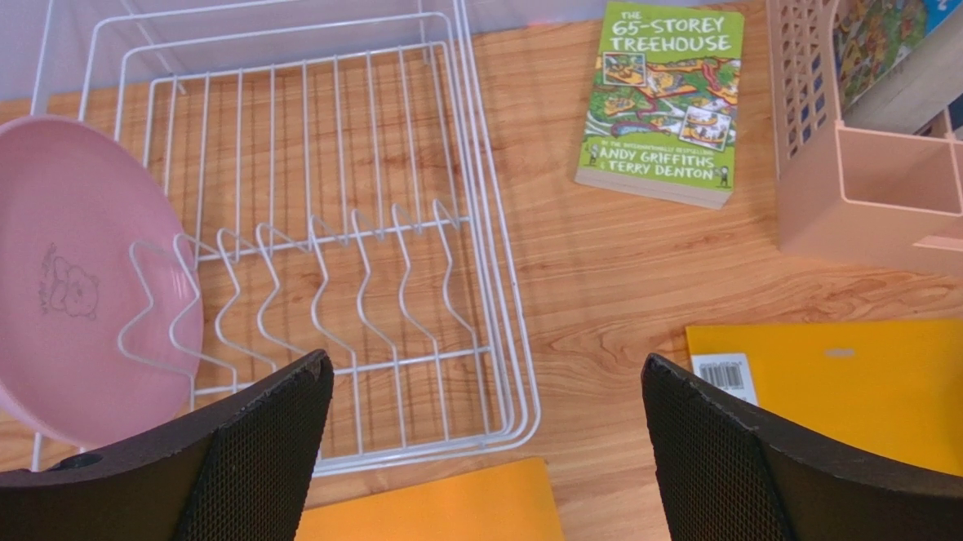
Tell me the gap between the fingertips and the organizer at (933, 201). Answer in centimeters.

It's 41.9 cm.

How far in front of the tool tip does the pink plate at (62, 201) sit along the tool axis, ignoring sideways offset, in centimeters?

Roughly 16.3 cm.

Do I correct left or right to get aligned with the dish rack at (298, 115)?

It's left for the dish rack at (298, 115).

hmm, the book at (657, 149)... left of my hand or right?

Right, no doubt.

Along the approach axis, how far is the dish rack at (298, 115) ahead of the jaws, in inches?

Close to 14.5 in.

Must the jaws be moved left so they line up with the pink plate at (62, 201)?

Yes.

